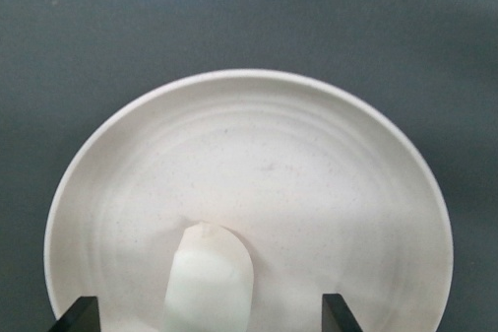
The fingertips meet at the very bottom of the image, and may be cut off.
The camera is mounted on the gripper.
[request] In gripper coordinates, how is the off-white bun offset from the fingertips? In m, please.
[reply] left 0.003 / up 0.001 / forward 0.024
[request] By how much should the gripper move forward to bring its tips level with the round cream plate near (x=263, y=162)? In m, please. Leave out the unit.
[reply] 0.037
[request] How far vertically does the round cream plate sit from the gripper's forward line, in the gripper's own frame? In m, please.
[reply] up 0.066
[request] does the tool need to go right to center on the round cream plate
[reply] yes
